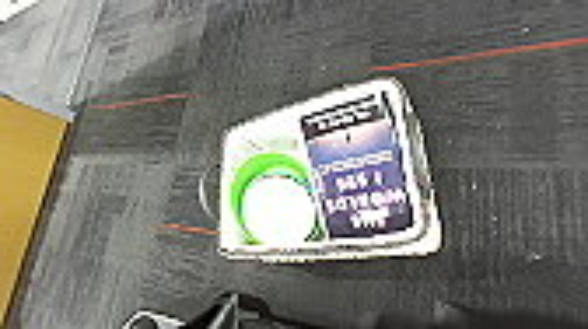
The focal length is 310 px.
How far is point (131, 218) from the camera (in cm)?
102.4
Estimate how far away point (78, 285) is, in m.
1.059
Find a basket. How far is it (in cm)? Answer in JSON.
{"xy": [421, 183], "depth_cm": 46.7}
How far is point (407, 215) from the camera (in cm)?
49.9
